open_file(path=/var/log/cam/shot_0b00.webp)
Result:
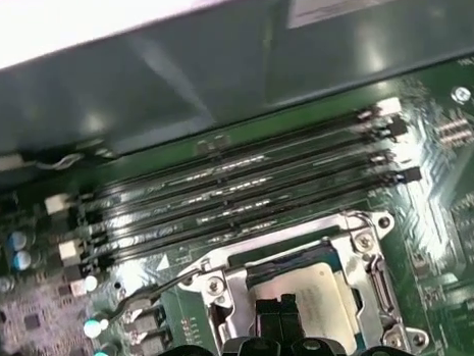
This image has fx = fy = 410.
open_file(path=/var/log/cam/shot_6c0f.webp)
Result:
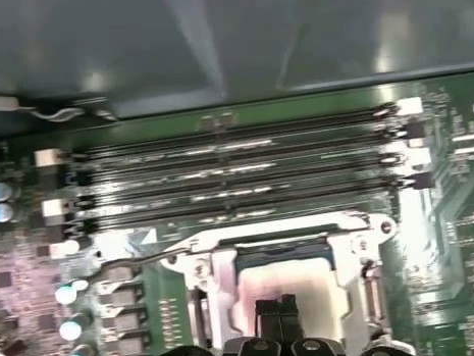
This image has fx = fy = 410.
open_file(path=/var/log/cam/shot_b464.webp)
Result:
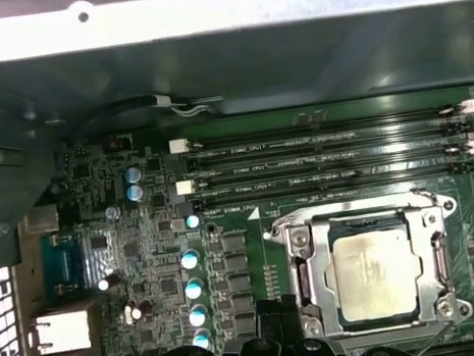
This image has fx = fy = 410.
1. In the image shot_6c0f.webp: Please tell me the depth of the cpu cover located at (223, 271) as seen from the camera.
0.173 m.
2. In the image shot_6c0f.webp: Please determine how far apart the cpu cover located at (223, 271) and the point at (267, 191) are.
0.038 m.
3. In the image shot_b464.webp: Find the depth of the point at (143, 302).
0.211 m.
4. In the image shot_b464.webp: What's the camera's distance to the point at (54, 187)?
0.210 m.
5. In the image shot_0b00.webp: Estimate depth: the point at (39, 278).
0.192 m.
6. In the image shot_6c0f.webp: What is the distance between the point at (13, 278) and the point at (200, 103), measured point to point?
0.112 m.
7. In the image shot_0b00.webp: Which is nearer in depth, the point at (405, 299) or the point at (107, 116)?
The point at (107, 116).
